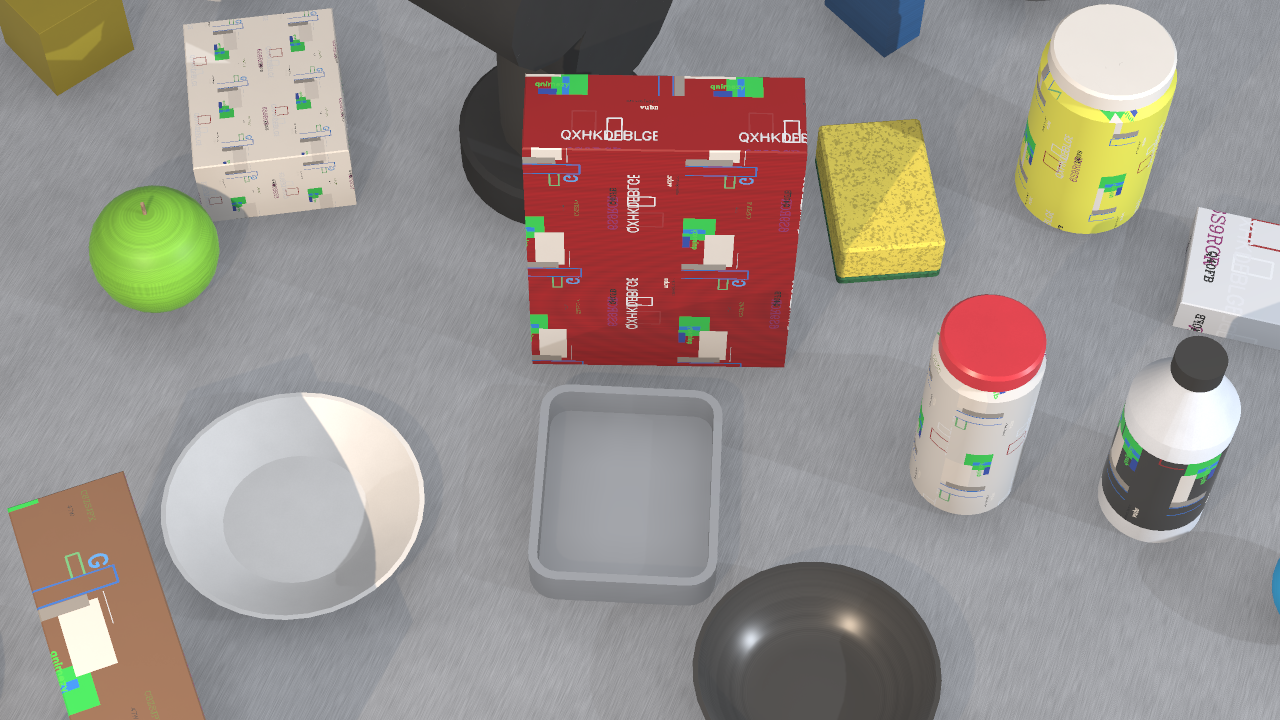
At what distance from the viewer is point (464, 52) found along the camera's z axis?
167.4 cm

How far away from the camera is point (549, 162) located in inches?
53.45

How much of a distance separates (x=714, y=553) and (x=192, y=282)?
0.374 metres

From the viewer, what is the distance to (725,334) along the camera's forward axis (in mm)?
1499

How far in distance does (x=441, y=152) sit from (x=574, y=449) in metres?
0.255

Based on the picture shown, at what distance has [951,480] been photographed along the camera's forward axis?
143.6 centimetres

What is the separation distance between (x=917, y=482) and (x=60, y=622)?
0.535 meters

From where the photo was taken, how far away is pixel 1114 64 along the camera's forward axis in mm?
1489

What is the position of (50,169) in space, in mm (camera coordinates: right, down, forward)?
(-396, -128, 1614)

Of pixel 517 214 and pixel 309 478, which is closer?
pixel 309 478

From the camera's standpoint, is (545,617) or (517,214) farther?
(517,214)

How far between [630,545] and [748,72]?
38.6cm

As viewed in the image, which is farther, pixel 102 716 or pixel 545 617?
pixel 545 617

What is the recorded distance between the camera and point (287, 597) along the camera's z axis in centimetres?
142.3

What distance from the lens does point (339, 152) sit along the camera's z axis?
5.089 ft

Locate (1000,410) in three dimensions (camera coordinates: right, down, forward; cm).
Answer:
(20.5, 2.9, 136.7)

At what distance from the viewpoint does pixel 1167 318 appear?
1.555 meters
